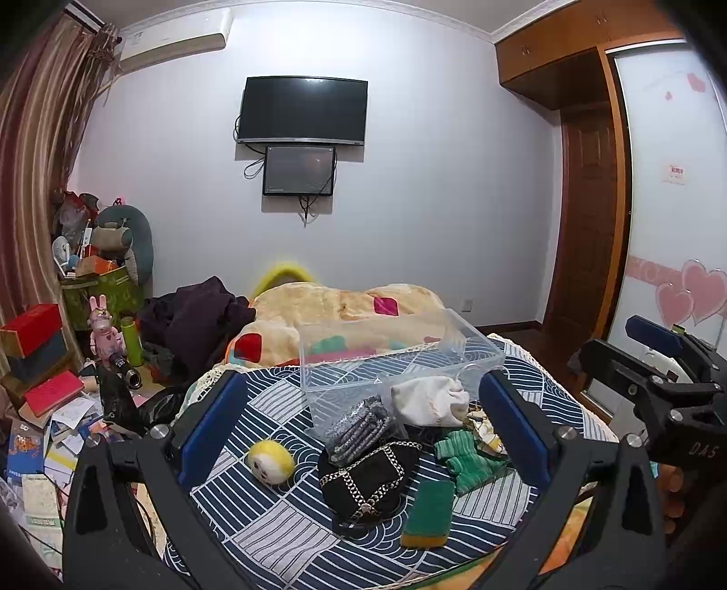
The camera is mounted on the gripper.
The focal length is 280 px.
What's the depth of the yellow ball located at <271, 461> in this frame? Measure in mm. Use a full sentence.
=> The photo places the yellow ball located at <271, 461> at a depth of 223 mm.
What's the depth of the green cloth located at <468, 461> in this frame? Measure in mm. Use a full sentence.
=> The photo places the green cloth located at <468, 461> at a depth of 234 mm.
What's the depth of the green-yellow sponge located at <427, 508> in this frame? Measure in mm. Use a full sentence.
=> The photo places the green-yellow sponge located at <427, 508> at a depth of 179 mm.
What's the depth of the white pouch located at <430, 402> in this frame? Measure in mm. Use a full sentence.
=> The photo places the white pouch located at <430, 402> at a depth of 276 mm.
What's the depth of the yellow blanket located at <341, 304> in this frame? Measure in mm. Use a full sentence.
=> The photo places the yellow blanket located at <341, 304> at a depth of 907 mm.
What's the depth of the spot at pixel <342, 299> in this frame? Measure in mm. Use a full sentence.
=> The photo places the spot at pixel <342, 299> at a depth of 933 mm.
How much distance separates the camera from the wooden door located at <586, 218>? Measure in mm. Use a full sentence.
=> Seen from the camera, the wooden door located at <586, 218> lies at a depth of 1631 mm.
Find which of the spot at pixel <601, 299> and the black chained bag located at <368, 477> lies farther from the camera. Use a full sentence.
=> Depth comparison of the spot at pixel <601, 299> and the black chained bag located at <368, 477>: the farther is the spot at pixel <601, 299>.
